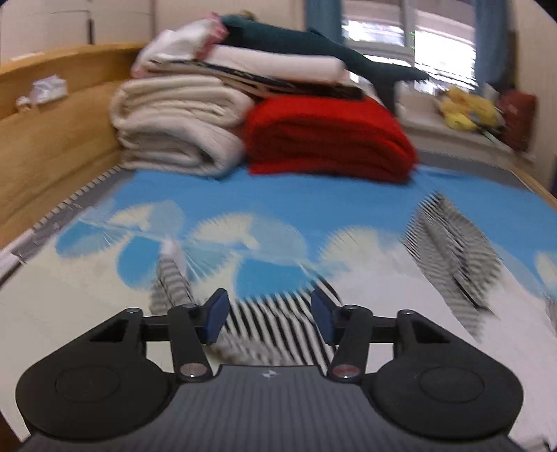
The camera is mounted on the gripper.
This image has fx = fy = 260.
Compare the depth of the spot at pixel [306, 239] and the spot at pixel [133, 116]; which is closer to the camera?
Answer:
spot at pixel [306, 239]
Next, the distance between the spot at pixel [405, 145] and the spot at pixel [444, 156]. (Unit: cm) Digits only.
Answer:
59.2
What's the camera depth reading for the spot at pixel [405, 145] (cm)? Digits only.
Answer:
70.8
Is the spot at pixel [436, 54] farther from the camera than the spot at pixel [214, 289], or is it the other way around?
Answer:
spot at pixel [436, 54]
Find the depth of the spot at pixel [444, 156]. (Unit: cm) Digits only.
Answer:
106.9
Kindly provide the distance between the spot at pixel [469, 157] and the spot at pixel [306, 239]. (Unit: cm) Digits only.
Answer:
119.4
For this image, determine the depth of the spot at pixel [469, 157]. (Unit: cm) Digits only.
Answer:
106.0
